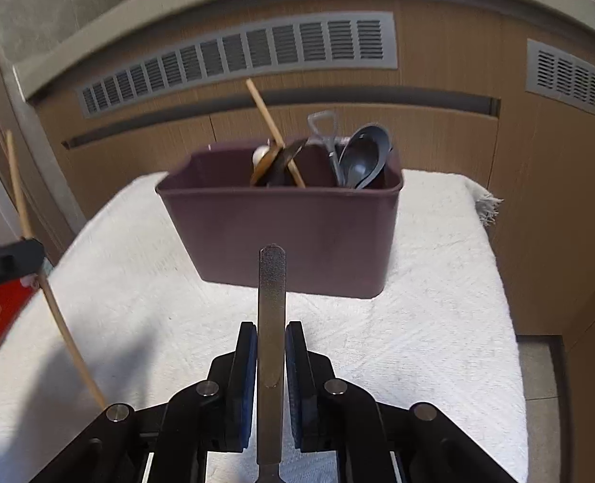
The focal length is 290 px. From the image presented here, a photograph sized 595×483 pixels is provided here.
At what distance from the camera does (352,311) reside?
0.768 feet

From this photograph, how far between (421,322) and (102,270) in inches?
13.96

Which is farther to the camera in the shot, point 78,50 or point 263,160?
point 78,50

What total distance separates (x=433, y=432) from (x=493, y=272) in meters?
0.246

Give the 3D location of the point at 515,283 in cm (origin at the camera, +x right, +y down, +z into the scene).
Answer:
(45.6, 7.9, 48.2)

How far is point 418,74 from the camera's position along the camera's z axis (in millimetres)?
320

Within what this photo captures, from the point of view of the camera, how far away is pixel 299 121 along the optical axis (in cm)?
40.9

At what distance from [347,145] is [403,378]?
0.181 m

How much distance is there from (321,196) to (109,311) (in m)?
0.243

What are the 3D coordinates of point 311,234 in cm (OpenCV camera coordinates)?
(1.0, -0.5, 20.8)

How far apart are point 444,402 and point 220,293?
21.2cm

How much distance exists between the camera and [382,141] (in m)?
0.219

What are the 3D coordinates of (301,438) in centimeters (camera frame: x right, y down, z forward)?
(0.2, 5.2, 6.6)

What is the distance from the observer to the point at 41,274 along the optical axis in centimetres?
11.0

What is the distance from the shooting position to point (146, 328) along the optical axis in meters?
0.237

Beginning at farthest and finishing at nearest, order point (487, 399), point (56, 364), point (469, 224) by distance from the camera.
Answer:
1. point (469, 224)
2. point (56, 364)
3. point (487, 399)

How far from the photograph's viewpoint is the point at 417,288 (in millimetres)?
243

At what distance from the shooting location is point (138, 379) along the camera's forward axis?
19.7 centimetres

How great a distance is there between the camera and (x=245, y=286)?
267 millimetres

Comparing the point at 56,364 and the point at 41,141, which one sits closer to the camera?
the point at 56,364

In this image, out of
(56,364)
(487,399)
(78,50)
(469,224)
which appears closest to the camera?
(487,399)

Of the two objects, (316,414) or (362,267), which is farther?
(362,267)

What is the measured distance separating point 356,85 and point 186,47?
0.260 meters
